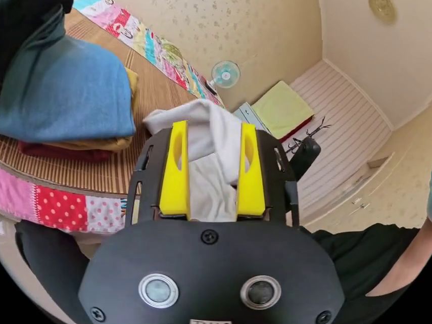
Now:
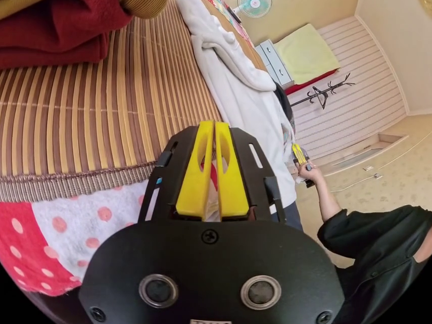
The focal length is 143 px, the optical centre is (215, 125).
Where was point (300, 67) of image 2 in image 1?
[277, 122]
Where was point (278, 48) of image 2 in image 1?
[255, 109]
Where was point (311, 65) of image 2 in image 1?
[287, 119]
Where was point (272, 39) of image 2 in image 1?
[248, 101]
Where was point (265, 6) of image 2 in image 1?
[235, 76]
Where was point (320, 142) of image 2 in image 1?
[308, 188]
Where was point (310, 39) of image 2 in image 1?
[283, 94]
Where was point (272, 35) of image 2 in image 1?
[248, 98]
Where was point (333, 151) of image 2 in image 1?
[323, 194]
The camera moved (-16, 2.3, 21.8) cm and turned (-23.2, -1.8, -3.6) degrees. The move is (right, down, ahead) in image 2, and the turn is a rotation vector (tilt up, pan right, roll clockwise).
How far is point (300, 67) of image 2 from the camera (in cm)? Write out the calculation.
In image 1: (277, 122)
Lens distortion: too large to triangulate
Estimated depth ≈ 193.5 cm
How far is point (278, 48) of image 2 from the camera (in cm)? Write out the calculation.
In image 1: (255, 109)
Lens distortion: too large to triangulate
Estimated depth ≈ 208.8 cm
